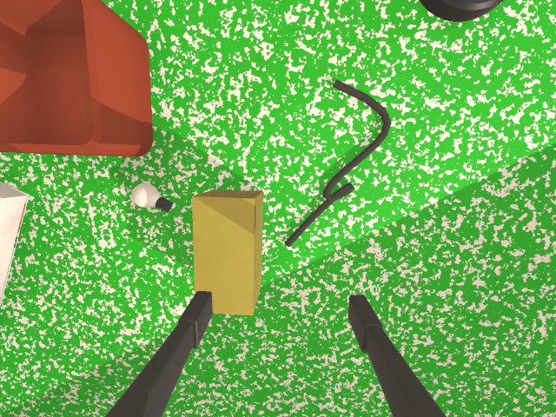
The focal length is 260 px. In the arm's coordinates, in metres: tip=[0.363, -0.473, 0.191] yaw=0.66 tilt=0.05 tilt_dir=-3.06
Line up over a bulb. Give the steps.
Bulb: at (150, 197)
Going straight down, the gripper lands at: (285, 252)
Error right in the image ≈ -0.131 m
Error up in the image ≈ 0.058 m
Image right, in the arm's axes = (cos(yaw), sin(yaw)) = (cos(0.66), sin(0.66)) = (0.790, 0.613)
Image up, in the arm's axes = (-sin(yaw), cos(yaw)) = (-0.613, 0.790)
Move = error right · image right + error up · image up = -0.131 · (0.790, 0.613) + 0.058 · (-0.613, 0.790) = (-0.139, -0.034) m
New position = tip + move = (0.363, -0.473) + (-0.139, -0.034) = (0.224, -0.507) m
Distance to move = √((-0.139)² + (-0.034)²) = 0.143 m
Already lined up (within 0.02 m)? 0.143 ≥ 0.02, so no
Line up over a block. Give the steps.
Block: at (228, 248)
Going straight down, the gripper lands at: (285, 252)
Error right in the image ≈ -0.046 m
Error up in the image ≈ 0.022 m
Image right, in the arm's axes = (cos(yaw), sin(yaw)) = (cos(0.66), sin(0.66)) = (0.790, 0.613)
Image up, in the arm's axes = (-sin(yaw), cos(yaw)) = (-0.613, 0.790)
Move = error right · image right + error up · image up = -0.046 · (0.790, 0.613) + 0.022 · (-0.613, 0.790) = (-0.050, -0.011) m
New position = tip + move = (0.363, -0.473) + (-0.050, -0.011) = (0.313, -0.484) m
Distance to move = √((-0.050)² + (-0.011)²) = 0.051 m
Already lined up (within 0.02 m)? 0.051 ≥ 0.02, so no
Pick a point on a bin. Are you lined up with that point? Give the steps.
Bin: at (61, 80)
Going straight down, the gripper lands at: (285, 252)
Error right in the image ≈ -0.223 m
Error up in the image ≈ 0.171 m
Image right, in the arm's axes = (cos(yaw), sin(yaw)) = (cos(0.66), sin(0.66)) = (0.790, 0.613)
Image up, in the arm's axes = (-sin(yaw), cos(yaw)) = (-0.613, 0.790)
Move = error right · image right + error up · image up = -0.223 · (0.790, 0.613) + 0.171 · (-0.613, 0.790) = (-0.281, -0.002) m
New position = tip + move = (0.363, -0.473) + (-0.281, -0.002) = (0.082, -0.475) m
Distance to move = √((-0.281)² + (-0.002)²) = 0.281 m
Lined up (within 0.02 m)? 0.281 ≥ 0.02, so no
